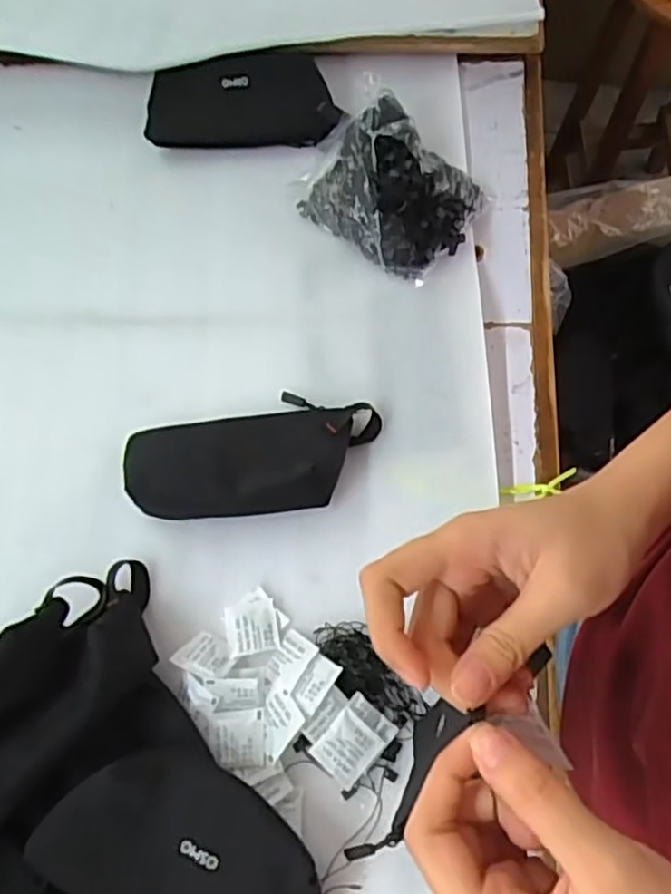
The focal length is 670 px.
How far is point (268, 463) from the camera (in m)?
0.532
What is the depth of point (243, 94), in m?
0.663
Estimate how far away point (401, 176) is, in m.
0.594
